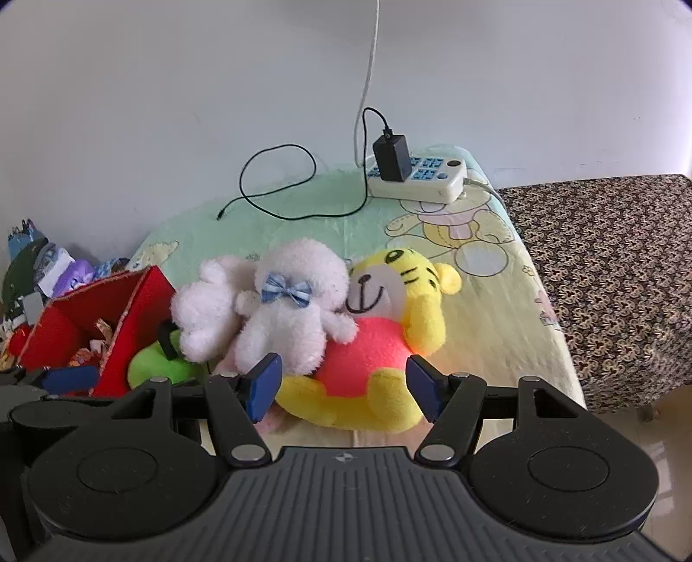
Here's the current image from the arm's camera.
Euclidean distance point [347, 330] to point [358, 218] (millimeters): 281
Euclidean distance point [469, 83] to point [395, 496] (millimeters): 643
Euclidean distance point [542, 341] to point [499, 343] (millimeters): 45
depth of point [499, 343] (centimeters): 28.2
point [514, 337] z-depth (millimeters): 281
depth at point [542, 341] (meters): 0.268
